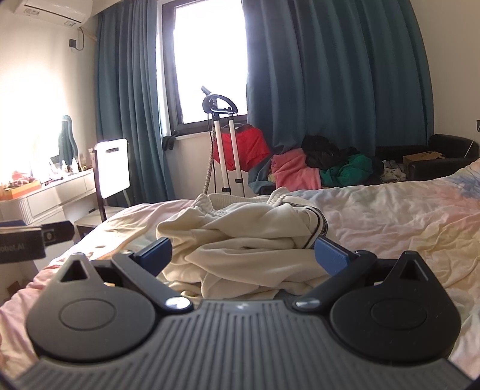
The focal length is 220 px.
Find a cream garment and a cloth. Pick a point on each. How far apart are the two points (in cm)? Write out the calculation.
Cream garment: at (235, 247), depth ≈ 33.4 cm
Cloth: at (290, 171), depth ≈ 139.8 cm
Offset across the image ≈ 36.4 cm
Depth offset = 139.8 - 33.4 = 106.4 cm
Distance = sqrt(offset across the image^2 + depth offset^2) = sqrt(36.4^2 + 106.4^2) = 112.5 cm
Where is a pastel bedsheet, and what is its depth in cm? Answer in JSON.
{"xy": [434, 218], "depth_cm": 43.1}
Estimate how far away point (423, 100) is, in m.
1.367
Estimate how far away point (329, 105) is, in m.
1.527
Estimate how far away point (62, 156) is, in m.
1.371
